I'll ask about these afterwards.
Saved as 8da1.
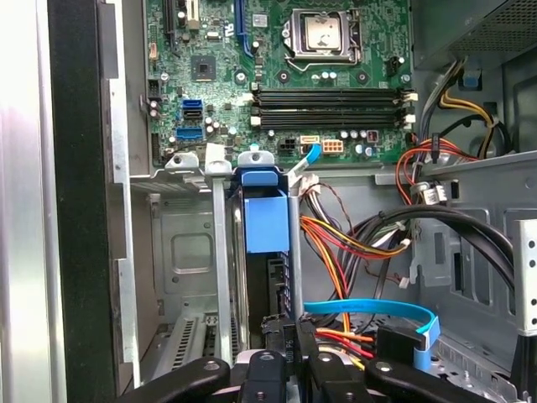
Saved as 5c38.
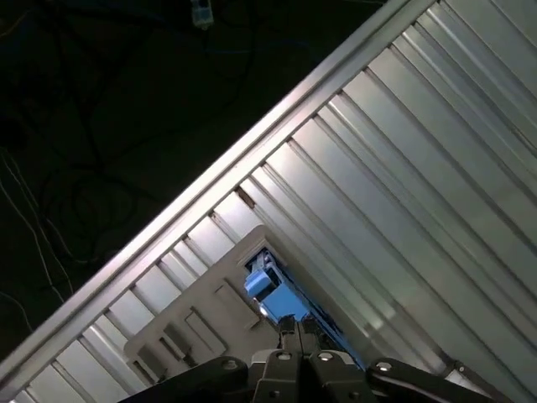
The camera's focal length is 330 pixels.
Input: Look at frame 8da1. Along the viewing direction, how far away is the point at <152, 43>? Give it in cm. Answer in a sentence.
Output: Its depth is about 28.8 cm.
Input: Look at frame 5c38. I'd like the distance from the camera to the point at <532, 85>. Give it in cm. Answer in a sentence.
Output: It's about 37.6 cm away.
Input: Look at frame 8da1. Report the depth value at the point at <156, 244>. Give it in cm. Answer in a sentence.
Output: I'd say 30.4 cm.
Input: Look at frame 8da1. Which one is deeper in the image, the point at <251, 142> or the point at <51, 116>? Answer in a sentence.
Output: That's the point at <251, 142>.
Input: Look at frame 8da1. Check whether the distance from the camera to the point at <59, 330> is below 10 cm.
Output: Nope
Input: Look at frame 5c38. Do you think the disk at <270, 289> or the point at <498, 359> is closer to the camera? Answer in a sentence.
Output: That's the disk at <270, 289>.
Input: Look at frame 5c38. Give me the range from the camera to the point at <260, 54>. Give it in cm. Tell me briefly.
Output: Maybe 118.6 cm.
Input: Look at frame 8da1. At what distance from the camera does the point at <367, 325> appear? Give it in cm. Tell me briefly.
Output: 29.4 cm from the camera.
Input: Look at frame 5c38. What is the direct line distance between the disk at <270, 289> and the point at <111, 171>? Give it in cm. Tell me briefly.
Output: Around 112.2 cm, point to point.
